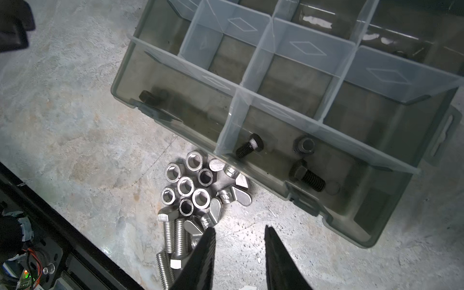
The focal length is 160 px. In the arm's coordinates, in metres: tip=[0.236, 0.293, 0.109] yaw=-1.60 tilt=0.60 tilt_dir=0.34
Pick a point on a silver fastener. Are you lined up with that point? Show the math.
Silver fastener: at (174, 171)
Where the gripper would land if it went straight down: (257, 196)
Error right in the picture ~ -0.108 m
Error up in the picture ~ 0.027 m
Picture right, in the arm's axes = (cos(yaw), sin(yaw)) = (cos(-1.60), sin(-1.60)) = (-0.029, -1.000)
Picture up, in the arm's axes = (-sin(yaw), cos(yaw)) = (1.000, -0.029)
Move = error right * picture right + error up * picture up = -0.108 * (-0.029, -1.000) + 0.027 * (1.000, -0.029) = (0.030, 0.107) m
New position = tip + move = (0.236, 0.293) + (0.030, 0.107) = (0.266, 0.400) m
Length of the move = sqrt(0.030**2 + 0.107**2) = 0.111 m
Lined up (within 0.02 m)? 0.111 >= 0.02, so no
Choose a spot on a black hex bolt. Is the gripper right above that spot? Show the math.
Black hex bolt: at (300, 173)
Where the gripper would land if it went straight down: (257, 196)
Error right in the picture ~ 0.045 m
Error up in the picture ~ 0.028 m
Picture right, in the arm's axes = (cos(yaw), sin(yaw)) = (cos(-1.60), sin(-1.60)) = (-0.029, -1.000)
Picture up, in the arm's axes = (-sin(yaw), cos(yaw)) = (1.000, -0.029)
Move = error right * picture right + error up * picture up = 0.045 * (-0.029, -1.000) + 0.028 * (1.000, -0.029) = (0.027, -0.046) m
New position = tip + move = (0.236, 0.293) + (0.027, -0.046) = (0.263, 0.247) m
Length of the move = sqrt(0.027**2 + (-0.046)**2) = 0.053 m
Lined up (within 0.02 m)? 0.053 >= 0.02, so no
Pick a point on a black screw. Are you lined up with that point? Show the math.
Black screw: at (255, 145)
Where the gripper would land if it went straight down: (257, 196)
Error right in the picture ~ 0.001 m
Error up in the picture ~ 0.055 m
Picture right, in the arm's axes = (cos(yaw), sin(yaw)) = (cos(-1.60), sin(-1.60)) = (-0.029, -1.000)
Picture up, in the arm's axes = (-sin(yaw), cos(yaw)) = (1.000, -0.029)
Move = error right * picture right + error up * picture up = 0.001 * (-0.029, -1.000) + 0.055 * (1.000, -0.029) = (0.055, -0.003) m
New position = tip + move = (0.236, 0.293) + (0.055, -0.003) = (0.291, 0.290) m
Length of the move = sqrt(0.055**2 + (-0.003)**2) = 0.055 m
Lined up (within 0.02 m)? 0.055 >= 0.02, so no
